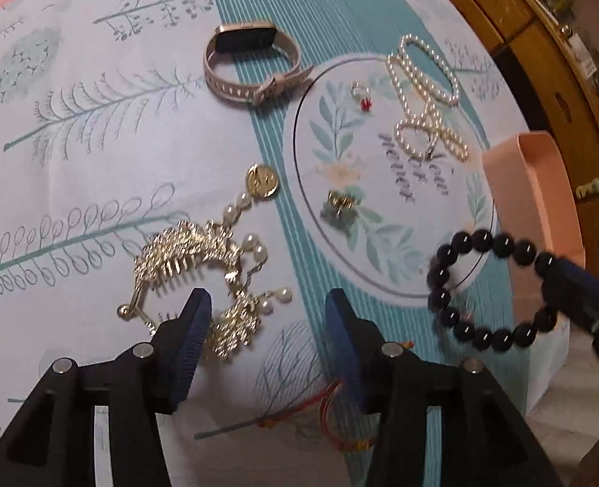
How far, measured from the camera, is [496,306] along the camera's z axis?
212mm

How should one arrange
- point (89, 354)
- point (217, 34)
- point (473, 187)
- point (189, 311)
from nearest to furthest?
1. point (189, 311)
2. point (89, 354)
3. point (217, 34)
4. point (473, 187)

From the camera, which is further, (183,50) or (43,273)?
(183,50)

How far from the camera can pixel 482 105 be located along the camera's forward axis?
0.796ft

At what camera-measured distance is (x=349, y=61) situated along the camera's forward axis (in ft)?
0.639

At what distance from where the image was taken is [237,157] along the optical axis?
161mm

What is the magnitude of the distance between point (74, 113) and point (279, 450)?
257mm

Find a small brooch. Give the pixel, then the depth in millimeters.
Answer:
(340, 205), 164 millimeters

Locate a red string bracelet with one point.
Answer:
(337, 413)

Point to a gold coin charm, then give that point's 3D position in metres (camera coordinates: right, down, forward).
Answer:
[262,180], at (-0.021, -0.036, 0.159)

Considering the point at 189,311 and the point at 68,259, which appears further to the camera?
the point at 68,259

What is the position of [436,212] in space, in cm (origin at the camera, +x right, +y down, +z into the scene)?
(10.4, -2.1, 19.9)

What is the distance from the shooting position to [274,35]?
6.37 inches

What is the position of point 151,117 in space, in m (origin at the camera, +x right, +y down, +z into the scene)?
(-0.090, -0.077, 0.148)

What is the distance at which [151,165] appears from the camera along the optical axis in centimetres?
14.6

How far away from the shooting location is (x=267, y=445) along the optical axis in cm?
14.7

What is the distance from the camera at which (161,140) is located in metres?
0.149

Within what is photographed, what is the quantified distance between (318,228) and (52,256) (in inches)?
6.39

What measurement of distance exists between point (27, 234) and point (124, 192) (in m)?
0.075

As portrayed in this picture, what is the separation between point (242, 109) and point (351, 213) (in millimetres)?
95
